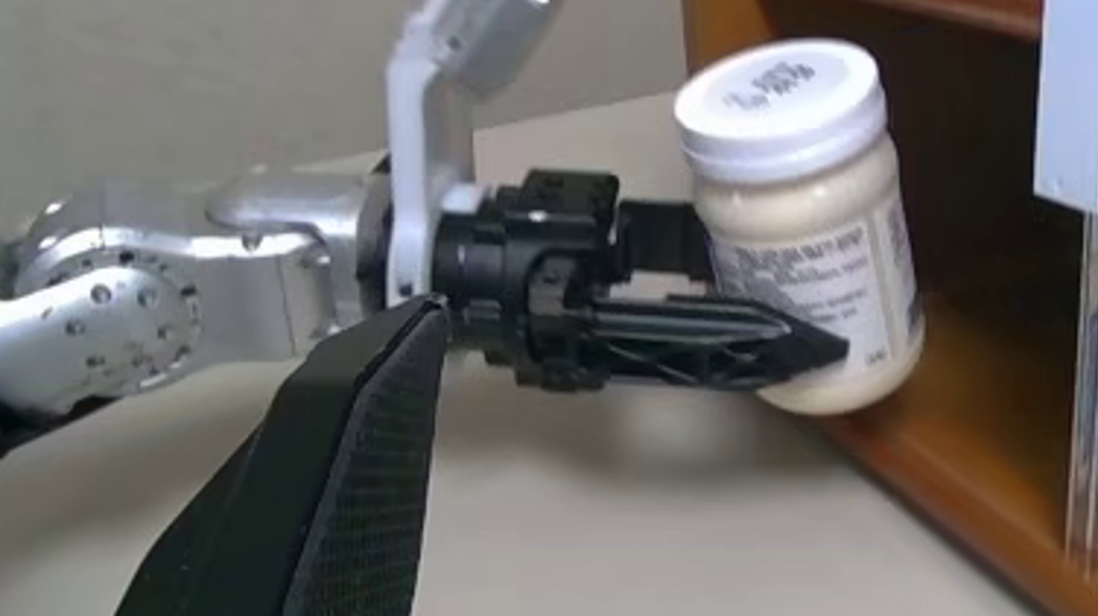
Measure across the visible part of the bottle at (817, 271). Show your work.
Real size: about 10.9 cm
Edge pixels: (766, 48), (849, 410)
Apparent size = sqrt((849 - 766)^2 + (410 - 48)^2) = 371 px
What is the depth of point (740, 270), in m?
0.325
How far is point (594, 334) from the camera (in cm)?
31.5
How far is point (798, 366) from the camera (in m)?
0.321
